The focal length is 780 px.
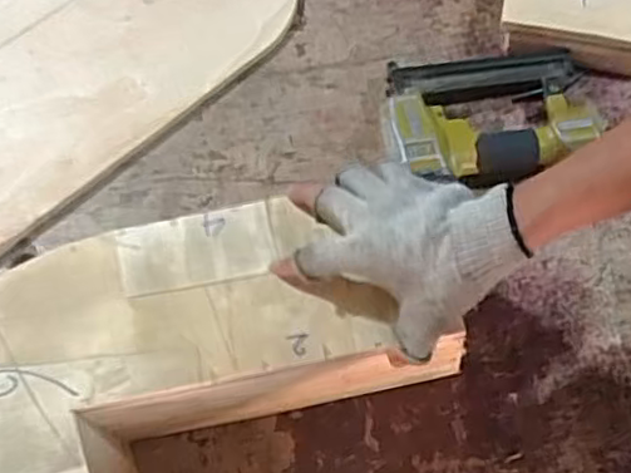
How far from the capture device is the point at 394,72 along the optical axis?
0.745 m

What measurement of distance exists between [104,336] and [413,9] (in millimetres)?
460

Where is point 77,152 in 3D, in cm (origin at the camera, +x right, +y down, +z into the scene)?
(-21.6, -7.6, 76.8)

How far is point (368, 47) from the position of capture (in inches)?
31.44

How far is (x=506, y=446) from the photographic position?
617 millimetres

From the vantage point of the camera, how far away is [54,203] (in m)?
0.750

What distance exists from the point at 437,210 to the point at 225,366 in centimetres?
18.5

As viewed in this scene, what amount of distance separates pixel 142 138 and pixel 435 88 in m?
0.281

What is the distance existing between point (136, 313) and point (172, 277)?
0.117 ft

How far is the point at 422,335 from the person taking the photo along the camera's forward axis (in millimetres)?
524

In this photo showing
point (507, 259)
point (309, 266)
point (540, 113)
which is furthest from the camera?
point (540, 113)

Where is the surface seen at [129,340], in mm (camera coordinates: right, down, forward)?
(-128, 75, 574)

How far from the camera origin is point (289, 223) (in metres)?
0.601

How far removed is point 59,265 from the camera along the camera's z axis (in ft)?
1.987

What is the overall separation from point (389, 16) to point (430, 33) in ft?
0.154

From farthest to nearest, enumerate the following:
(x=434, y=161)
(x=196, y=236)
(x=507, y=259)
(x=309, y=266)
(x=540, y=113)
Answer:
(x=540, y=113) > (x=434, y=161) > (x=196, y=236) > (x=309, y=266) > (x=507, y=259)

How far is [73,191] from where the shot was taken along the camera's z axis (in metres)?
0.751

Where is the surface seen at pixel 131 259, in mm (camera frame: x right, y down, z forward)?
(-133, 18, 601)

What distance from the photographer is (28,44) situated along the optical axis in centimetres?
82.1

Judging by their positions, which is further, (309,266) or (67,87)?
(67,87)

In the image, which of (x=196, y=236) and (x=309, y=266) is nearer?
(x=309, y=266)

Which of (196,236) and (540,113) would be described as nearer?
(196,236)

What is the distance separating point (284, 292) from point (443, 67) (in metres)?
0.302
